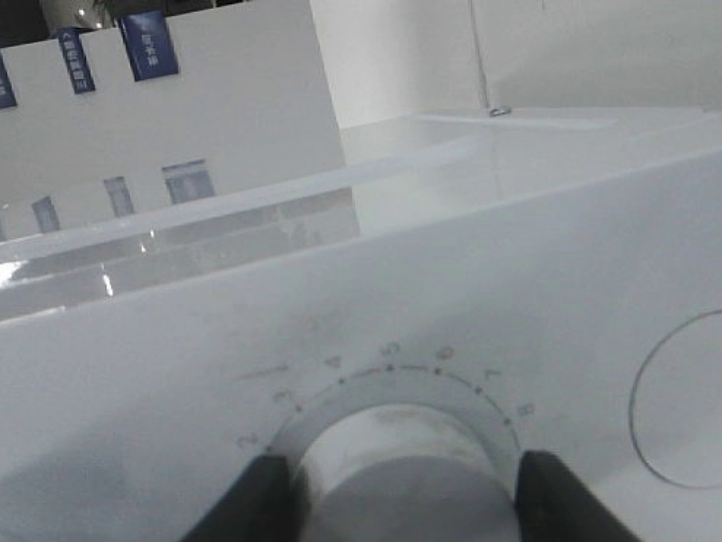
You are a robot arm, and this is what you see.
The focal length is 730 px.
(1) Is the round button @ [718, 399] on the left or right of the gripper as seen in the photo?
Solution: Right.
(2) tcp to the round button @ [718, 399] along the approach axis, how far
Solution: 21 mm.
